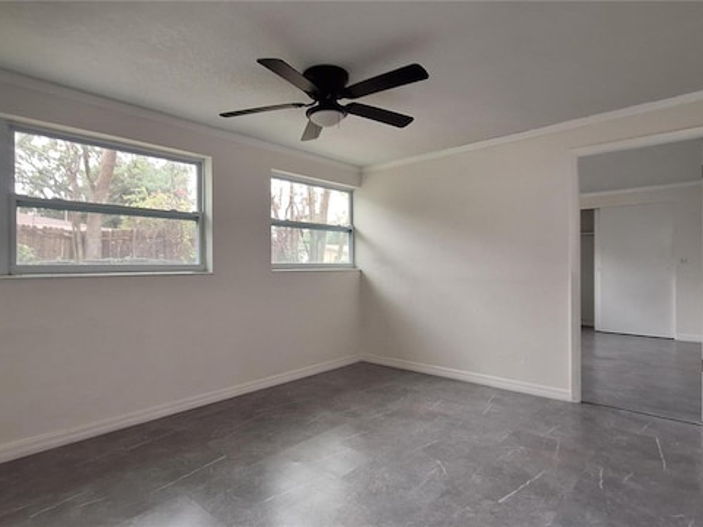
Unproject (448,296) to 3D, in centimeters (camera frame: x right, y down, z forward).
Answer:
(108, 37, 443)

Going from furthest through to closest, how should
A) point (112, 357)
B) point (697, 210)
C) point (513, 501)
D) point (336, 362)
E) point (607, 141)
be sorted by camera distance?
point (697, 210)
point (336, 362)
point (607, 141)
point (112, 357)
point (513, 501)

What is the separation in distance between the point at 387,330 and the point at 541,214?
7.18ft

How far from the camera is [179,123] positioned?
3.33 metres

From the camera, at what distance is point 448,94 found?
294cm

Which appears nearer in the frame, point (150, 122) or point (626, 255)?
point (150, 122)

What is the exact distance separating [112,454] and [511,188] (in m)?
4.04

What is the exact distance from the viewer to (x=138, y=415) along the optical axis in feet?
9.99

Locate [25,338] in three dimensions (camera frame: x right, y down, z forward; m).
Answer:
(-2.19, 0.51, 2.52)

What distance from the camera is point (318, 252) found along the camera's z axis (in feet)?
15.8

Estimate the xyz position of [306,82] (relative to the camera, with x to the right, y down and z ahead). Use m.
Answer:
(-0.26, -1.03, 2.22)

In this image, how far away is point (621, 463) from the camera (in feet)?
8.27

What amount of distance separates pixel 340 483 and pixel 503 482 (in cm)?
93

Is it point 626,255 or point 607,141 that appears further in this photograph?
point 626,255

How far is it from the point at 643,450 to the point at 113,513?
10.6 ft

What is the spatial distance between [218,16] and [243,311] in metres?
2.56

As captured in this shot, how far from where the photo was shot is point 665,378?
438cm

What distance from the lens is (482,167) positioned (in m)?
4.17

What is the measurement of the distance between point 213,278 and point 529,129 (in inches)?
129

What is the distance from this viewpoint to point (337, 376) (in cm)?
440

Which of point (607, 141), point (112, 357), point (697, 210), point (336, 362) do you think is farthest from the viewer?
point (697, 210)

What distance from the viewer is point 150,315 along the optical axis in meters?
3.15

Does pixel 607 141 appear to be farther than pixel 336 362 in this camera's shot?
No
